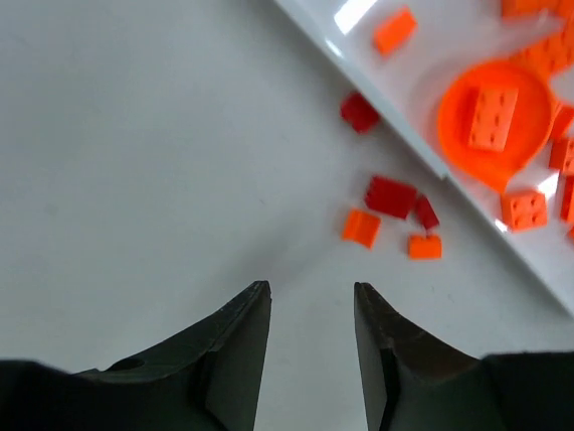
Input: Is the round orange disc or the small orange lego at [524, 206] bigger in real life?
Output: The round orange disc.
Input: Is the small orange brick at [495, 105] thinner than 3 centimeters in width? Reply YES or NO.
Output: YES.
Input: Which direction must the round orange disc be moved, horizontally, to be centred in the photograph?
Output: Left.
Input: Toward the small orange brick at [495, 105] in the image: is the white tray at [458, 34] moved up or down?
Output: Down.
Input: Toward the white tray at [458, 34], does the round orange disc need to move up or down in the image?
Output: Up.
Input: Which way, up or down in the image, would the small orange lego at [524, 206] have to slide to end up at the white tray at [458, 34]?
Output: Up.
